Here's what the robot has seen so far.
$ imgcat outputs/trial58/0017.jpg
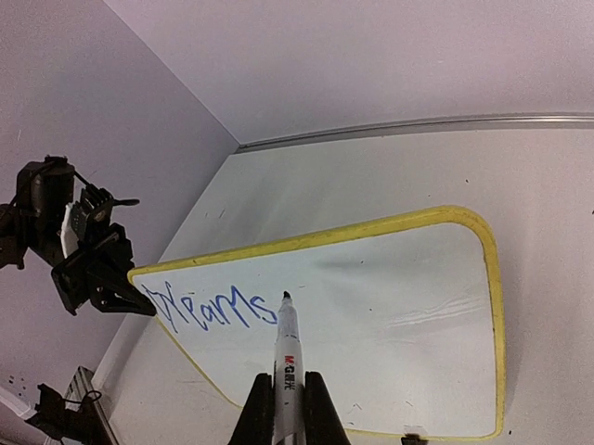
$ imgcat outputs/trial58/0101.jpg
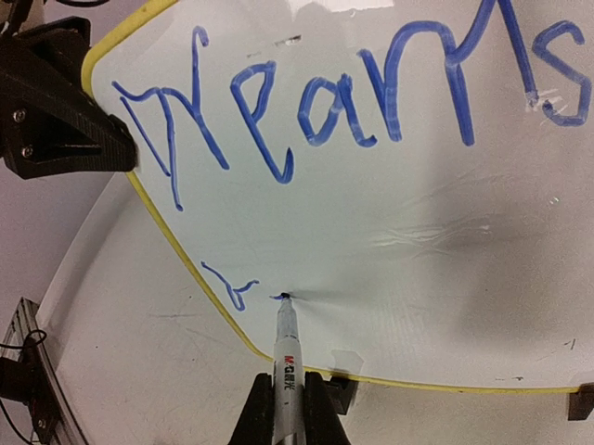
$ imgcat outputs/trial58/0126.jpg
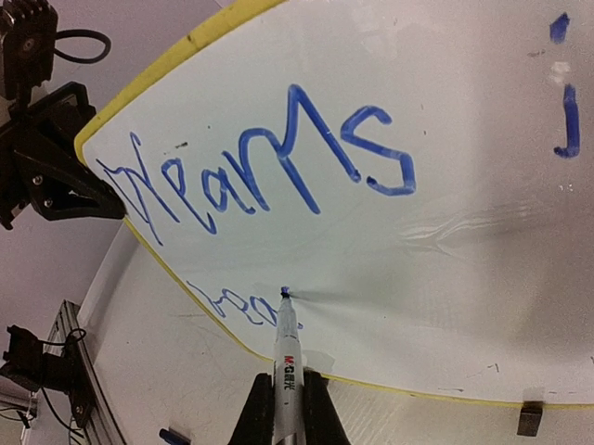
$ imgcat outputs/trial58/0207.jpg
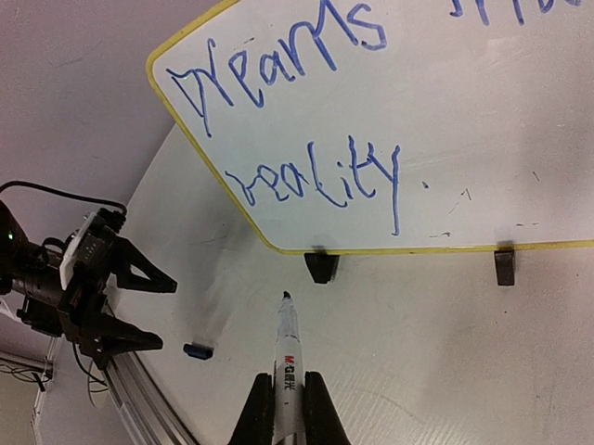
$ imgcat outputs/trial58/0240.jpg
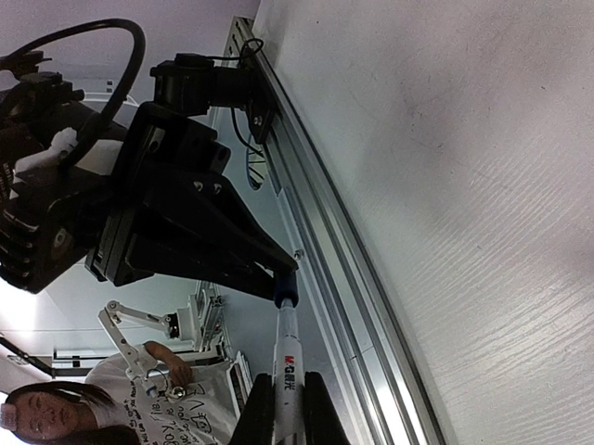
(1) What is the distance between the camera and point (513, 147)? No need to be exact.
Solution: approximately 138 millimetres
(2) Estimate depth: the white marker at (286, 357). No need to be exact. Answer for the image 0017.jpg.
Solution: approximately 101 millimetres
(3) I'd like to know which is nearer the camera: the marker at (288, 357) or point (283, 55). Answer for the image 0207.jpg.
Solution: the marker at (288, 357)
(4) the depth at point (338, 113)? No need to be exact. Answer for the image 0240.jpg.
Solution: approximately 292 millimetres
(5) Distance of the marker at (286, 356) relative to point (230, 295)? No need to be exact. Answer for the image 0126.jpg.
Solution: approximately 83 millimetres
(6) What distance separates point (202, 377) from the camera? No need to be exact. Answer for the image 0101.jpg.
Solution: approximately 251 millimetres
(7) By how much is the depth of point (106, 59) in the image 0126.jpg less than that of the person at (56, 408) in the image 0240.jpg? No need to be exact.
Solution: 81 millimetres
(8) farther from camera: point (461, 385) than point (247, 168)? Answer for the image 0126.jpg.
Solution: yes
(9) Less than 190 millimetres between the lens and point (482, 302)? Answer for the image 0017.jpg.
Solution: yes
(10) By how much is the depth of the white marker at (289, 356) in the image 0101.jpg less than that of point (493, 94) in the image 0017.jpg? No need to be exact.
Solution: 276 millimetres
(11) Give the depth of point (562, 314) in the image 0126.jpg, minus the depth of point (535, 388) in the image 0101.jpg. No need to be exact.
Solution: -47 millimetres
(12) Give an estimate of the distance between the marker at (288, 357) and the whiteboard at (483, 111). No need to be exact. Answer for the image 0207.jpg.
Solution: approximately 151 millimetres
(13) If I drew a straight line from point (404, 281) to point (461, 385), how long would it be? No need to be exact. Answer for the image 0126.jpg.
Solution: approximately 94 millimetres
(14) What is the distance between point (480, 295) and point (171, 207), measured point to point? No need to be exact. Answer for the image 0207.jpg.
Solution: approximately 476 millimetres
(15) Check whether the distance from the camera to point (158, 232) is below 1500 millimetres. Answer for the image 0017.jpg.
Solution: yes
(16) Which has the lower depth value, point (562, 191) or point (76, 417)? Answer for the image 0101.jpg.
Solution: point (562, 191)
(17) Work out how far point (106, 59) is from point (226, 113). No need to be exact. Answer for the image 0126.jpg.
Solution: approximately 618 millimetres
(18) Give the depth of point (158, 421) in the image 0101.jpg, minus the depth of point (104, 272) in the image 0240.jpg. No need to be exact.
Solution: 95 millimetres
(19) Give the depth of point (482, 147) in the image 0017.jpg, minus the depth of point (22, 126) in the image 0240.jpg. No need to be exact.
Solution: 227 millimetres
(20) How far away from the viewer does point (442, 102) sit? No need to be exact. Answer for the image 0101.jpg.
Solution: approximately 69 millimetres
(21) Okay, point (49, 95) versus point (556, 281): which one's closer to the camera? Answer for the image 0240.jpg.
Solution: point (556, 281)
